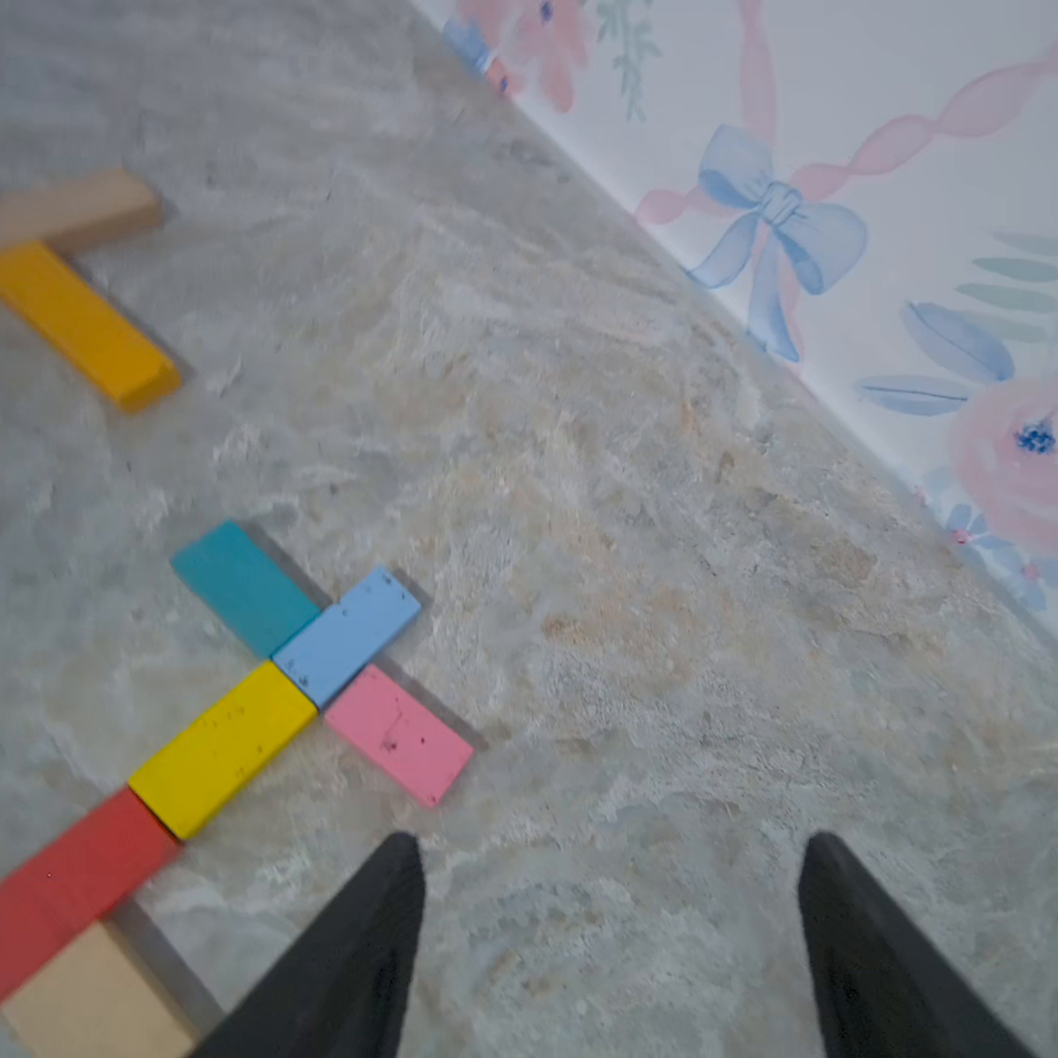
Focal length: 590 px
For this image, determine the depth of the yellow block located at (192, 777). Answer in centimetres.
~23 centimetres
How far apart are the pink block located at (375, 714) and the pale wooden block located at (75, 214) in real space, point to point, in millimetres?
~285 millimetres
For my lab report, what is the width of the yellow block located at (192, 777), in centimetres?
~3 centimetres
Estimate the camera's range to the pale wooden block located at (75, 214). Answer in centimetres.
~30 centimetres
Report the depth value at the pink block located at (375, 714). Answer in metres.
~0.26 metres
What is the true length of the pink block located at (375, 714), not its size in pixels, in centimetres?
~6 centimetres
